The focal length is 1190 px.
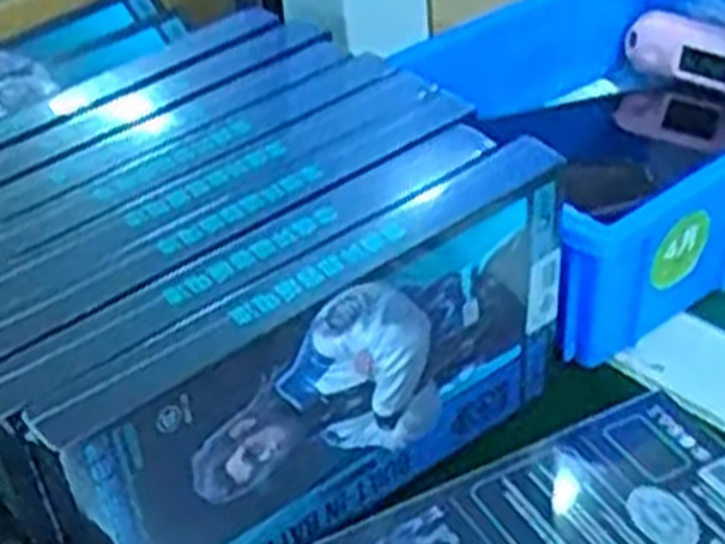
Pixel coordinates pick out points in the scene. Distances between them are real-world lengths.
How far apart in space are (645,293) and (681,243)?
20 millimetres

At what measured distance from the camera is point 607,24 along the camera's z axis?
519 mm

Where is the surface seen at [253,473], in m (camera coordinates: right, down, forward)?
(-0.029, 0.054, 0.319)

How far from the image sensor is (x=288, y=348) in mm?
305

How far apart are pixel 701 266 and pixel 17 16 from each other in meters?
0.289

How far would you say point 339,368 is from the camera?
32.1cm

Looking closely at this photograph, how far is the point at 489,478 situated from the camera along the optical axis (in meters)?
0.355

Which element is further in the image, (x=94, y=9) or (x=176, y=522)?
(x=94, y=9)

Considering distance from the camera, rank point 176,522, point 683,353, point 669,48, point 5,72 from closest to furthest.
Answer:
point 176,522, point 683,353, point 5,72, point 669,48

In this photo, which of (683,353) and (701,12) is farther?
(701,12)

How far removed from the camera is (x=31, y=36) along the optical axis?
0.490m

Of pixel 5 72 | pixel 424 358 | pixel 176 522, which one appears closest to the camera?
pixel 176 522

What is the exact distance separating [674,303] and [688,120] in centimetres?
13.8

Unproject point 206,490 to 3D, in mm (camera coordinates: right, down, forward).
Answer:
(-41, 57, 308)

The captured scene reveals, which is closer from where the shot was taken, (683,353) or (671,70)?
(683,353)

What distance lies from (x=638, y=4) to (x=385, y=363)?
0.263m

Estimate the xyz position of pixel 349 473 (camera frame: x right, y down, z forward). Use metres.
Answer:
(-0.004, 0.059, 0.349)

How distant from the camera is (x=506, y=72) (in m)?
0.493

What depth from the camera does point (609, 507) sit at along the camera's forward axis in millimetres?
341

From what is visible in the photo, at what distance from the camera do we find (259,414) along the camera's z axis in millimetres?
309

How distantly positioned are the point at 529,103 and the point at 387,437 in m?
0.204

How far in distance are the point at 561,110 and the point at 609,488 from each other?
0.700 ft

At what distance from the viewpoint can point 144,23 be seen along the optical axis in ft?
1.605
